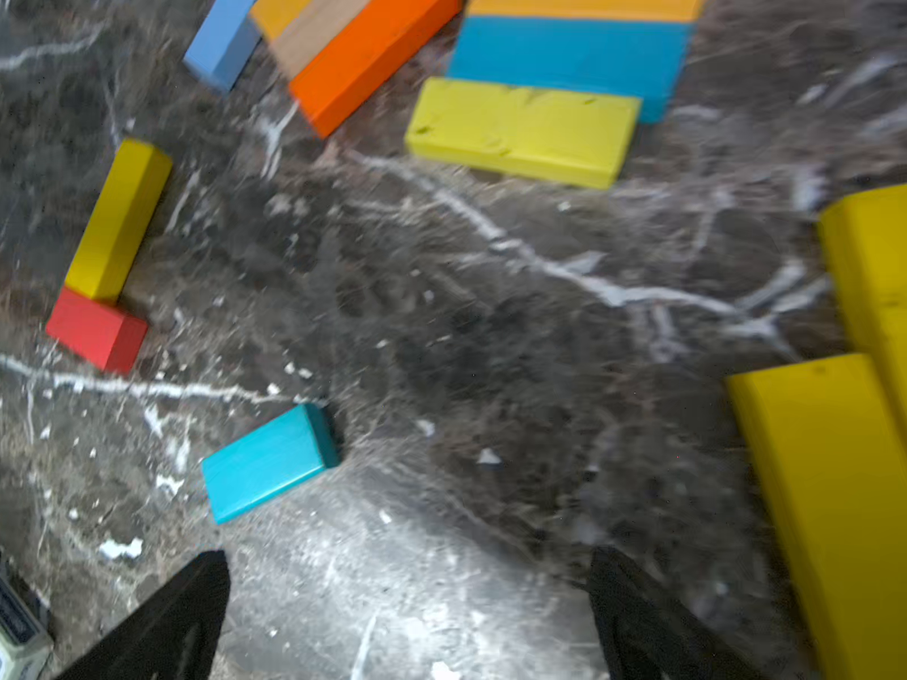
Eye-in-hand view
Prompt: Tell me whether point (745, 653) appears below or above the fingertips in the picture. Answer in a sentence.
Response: Point (745, 653) appears below the fingertips in the picture.

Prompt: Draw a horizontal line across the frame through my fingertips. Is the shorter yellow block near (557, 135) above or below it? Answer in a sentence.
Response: The shorter yellow block near (557, 135) appears above the fingertips in the frame.

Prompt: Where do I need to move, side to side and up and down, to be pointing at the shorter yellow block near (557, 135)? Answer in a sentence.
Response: To line the gripper up with the shorter yellow block near (557, 135), it should move 60 mm right and 91 mm up.

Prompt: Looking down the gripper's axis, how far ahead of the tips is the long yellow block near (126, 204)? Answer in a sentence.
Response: Ignoring sideways offset, the long yellow block near (126, 204) is ahead of the fingertips along the gripper's axis by 172 mm.

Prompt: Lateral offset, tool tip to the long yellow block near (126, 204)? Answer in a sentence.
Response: Measured left/right from the fingertips, the long yellow block near (126, 204) sits 164 mm left.

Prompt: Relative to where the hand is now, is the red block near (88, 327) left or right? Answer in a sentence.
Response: Relative to the gripper, the red block near (88, 327) is on the left.

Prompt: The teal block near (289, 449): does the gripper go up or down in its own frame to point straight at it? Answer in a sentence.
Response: In the tool frame, the vertical direction toward the teal block near (289, 449) is down.

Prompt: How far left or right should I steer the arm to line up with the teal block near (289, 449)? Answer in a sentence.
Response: To be in line with the teal block near (289, 449), the fingertips should slide 50 mm left.

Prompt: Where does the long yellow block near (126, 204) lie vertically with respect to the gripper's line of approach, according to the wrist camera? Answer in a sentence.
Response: In the eye-in-hand camera, the up/down gap between the gripper's aim and the long yellow block near (126, 204) is 59 mm up.

